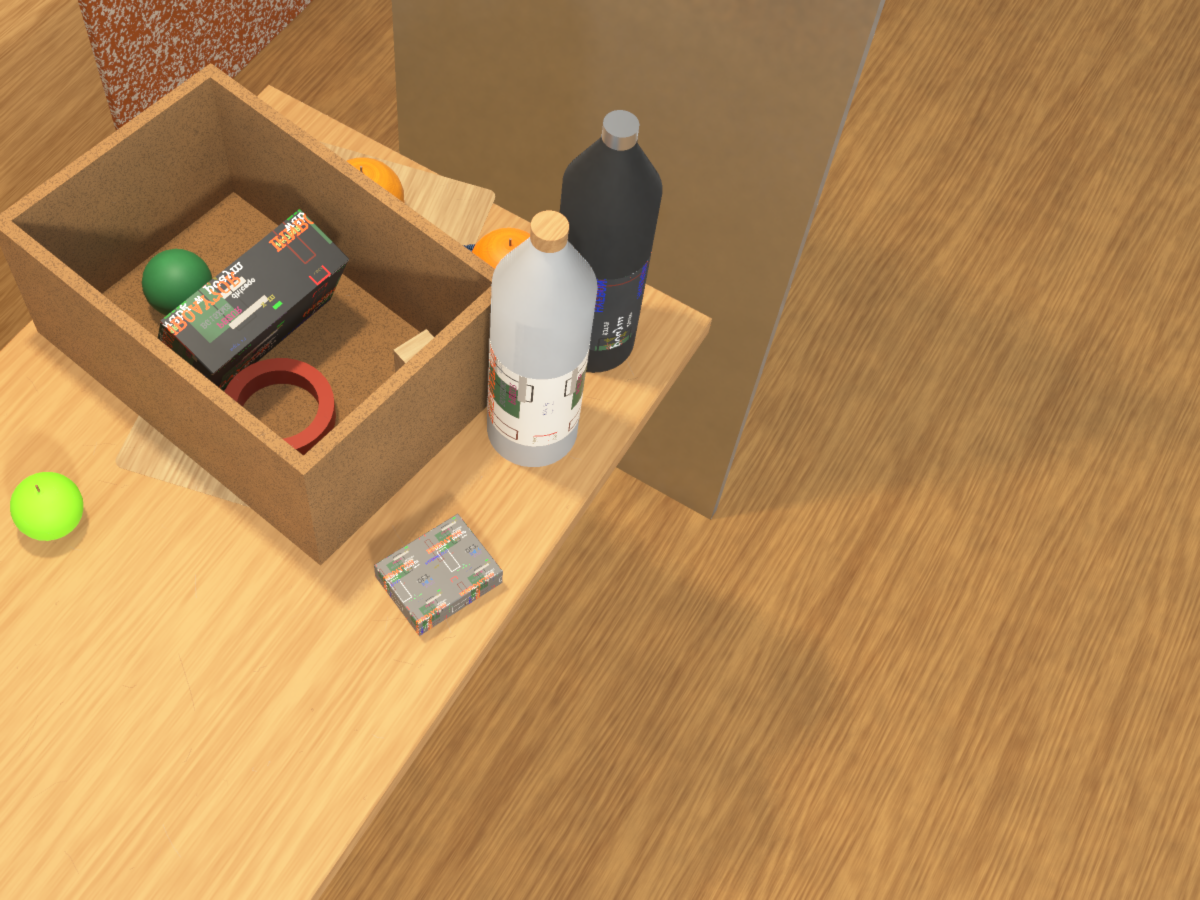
The distance between the camera and the bottle at column 539, row 345 comes out to one hundred twenty-two centimetres.
The distance between the camera and the box at column 255, row 301 comes out to one hundred thirty-four centimetres.
The distance between the camera and the spot at pixel column 622, row 198 comes out to one hundred twenty-four centimetres.
The distance between the camera and the spot at pixel column 714, row 892 comes out to two hundred five centimetres.
The distance between the camera and the spot at pixel column 383, row 463 comes out to one hundred thirty centimetres.
The distance between the camera and the spot at pixel column 191, row 140 comes out to one hundred forty-two centimetres.
The distance from the camera to the spot at pixel column 552, row 420 is one hundred thirty-three centimetres.
